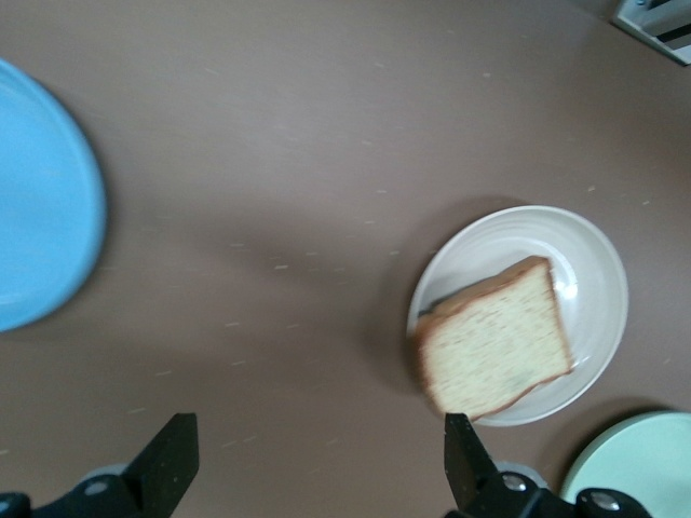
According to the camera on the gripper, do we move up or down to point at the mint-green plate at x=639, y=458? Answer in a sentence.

It has to go down to point at the mint-green plate at x=639, y=458.

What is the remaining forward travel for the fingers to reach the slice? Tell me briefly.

The slice: 7.3in.

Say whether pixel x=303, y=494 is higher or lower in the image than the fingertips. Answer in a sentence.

Pixel x=303, y=494 is lower in the image.

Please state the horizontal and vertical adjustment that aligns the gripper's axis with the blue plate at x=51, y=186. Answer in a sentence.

Move 8.1in left and 4.2in up to align with the blue plate at x=51, y=186.

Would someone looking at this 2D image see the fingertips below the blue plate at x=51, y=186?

Yes.

